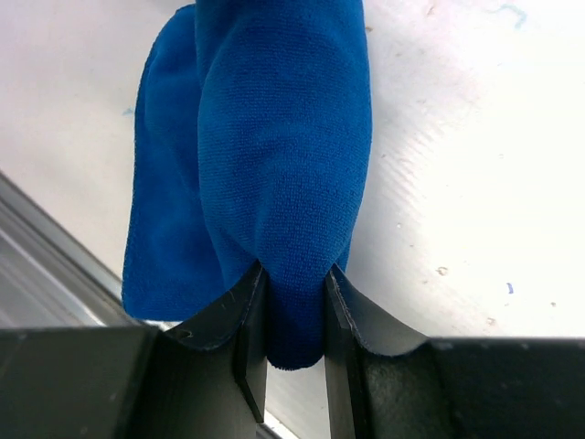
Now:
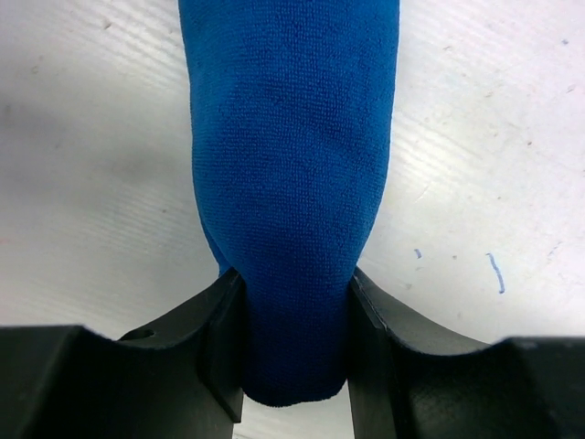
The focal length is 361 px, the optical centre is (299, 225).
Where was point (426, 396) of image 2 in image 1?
on the gripper
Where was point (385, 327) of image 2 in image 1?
on the gripper
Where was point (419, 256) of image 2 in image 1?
[510, 291]
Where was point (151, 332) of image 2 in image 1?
on the gripper
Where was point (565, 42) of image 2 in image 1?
out of view
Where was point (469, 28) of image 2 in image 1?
out of view
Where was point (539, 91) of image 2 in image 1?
out of view
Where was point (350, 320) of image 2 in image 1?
on the gripper
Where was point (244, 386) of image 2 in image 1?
on the gripper
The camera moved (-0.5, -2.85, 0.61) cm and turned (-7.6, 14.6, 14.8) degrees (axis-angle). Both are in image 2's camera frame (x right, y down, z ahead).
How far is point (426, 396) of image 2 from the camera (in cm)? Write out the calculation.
Same point in image 1: it moves with the camera, so can't triangulate
Depth ≈ 5.3 cm
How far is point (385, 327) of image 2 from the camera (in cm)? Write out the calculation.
Same point in image 1: it moves with the camera, so can't triangulate
Depth ≈ 8.0 cm
